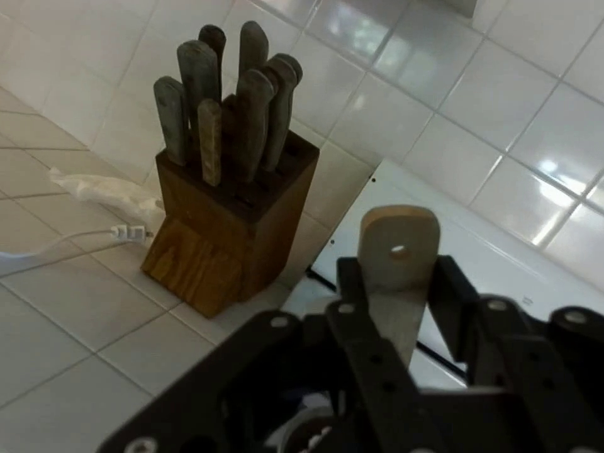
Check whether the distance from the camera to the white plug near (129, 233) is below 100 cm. yes
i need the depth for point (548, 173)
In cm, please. about 59.9 cm
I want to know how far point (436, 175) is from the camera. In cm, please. about 63.4 cm
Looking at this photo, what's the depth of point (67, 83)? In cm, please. about 74.7 cm
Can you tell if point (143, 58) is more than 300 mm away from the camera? yes
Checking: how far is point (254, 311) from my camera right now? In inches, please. about 23.0 in
